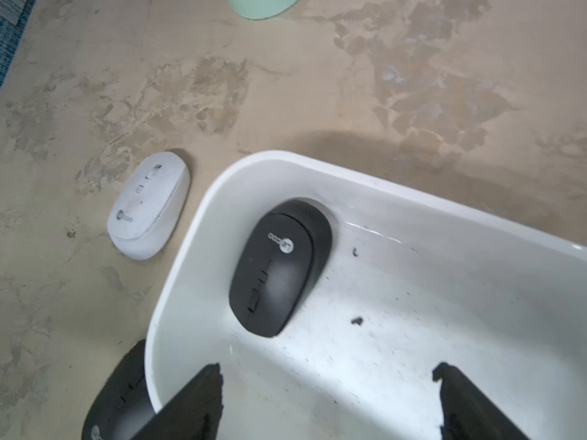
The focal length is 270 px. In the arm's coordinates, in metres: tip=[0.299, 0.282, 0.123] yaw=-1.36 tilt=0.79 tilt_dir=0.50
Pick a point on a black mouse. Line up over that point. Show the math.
Black mouse: pixel (286, 251)
Going straight down, the gripper lands at: (371, 349)
Gap right in the picture ≈ -0.053 m
Gap up in the picture ≈ 0.062 m
Picture right, in the arm's axes = (cos(yaw), sin(yaw)) = (cos(-1.36), sin(-1.36)) = (0.209, -0.978)
Picture up, in the arm's axes = (-sin(yaw), cos(yaw)) = (0.978, 0.209)
Move = gap right × picture right + gap up × picture up = -0.053 × (0.209, -0.978) + 0.062 × (0.978, 0.209) = (0.050, 0.065) m
New position = tip + move = (0.299, 0.282) + (0.050, 0.065) = (0.349, 0.347) m
Distance to move = √(0.050² + 0.065²) = 0.082 m
Lined up already (within 0.02 m)? 0.082 ≥ 0.02, so no
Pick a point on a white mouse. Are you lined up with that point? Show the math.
White mouse: pixel (148, 205)
Going straight down, the gripper lands at: (371, 349)
Gap right in the picture ≈ -0.191 m
Gap up in the picture ≈ 0.107 m
Picture right, in the arm's axes = (cos(yaw), sin(yaw)) = (cos(-1.36), sin(-1.36)) = (0.209, -0.978)
Picture up, in the arm's axes = (-sin(yaw), cos(yaw)) = (0.978, 0.209)
Move = gap right × picture right + gap up × picture up = -0.191 × (0.209, -0.978) + 0.107 × (0.978, 0.209) = (0.065, 0.209) m
New position = tip + move = (0.299, 0.282) + (0.065, 0.209) = (0.364, 0.491) m
Distance to move = √(0.065² + 0.209²) = 0.219 m
Lined up (within 0.02 m)? 0.219 ≥ 0.02, so no
